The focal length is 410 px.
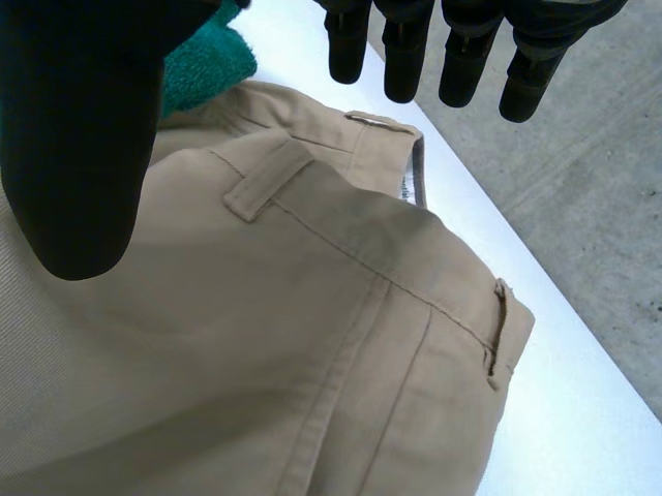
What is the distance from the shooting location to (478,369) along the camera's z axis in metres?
0.17

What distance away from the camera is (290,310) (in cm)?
16.5

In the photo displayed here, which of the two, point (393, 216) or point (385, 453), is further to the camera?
point (393, 216)

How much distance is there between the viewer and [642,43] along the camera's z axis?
1.579ft

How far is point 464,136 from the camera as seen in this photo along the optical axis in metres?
0.65

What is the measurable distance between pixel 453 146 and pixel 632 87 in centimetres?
24.0

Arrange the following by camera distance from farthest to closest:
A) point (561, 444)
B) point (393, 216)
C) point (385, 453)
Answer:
point (561, 444)
point (393, 216)
point (385, 453)

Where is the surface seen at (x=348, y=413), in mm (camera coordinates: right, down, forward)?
(7, 61, 147)

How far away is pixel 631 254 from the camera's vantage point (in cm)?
48.9

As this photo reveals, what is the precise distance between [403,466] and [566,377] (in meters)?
0.39

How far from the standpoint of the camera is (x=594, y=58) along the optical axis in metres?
0.52

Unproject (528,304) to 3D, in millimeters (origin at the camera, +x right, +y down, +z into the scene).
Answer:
(244, 73, 494)

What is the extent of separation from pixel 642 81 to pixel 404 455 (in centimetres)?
55.5

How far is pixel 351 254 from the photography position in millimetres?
181

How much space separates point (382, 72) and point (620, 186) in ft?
1.33

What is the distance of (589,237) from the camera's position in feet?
1.71

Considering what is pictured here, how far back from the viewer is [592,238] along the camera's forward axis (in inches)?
20.45

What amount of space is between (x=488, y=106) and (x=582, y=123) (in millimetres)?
138

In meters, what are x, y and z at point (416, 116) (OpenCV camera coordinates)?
(0.146, -0.211, 0.669)

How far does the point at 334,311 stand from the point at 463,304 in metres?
0.06

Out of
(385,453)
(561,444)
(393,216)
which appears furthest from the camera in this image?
(561,444)

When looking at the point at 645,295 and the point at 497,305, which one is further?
the point at 645,295

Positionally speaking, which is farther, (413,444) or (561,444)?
(561,444)
